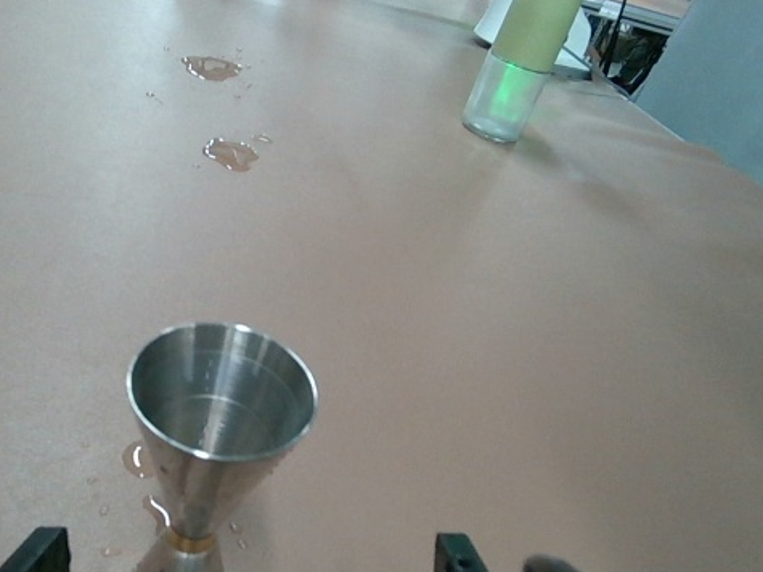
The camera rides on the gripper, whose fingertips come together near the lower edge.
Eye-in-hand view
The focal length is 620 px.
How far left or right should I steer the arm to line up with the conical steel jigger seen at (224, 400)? left: 1 centimetre
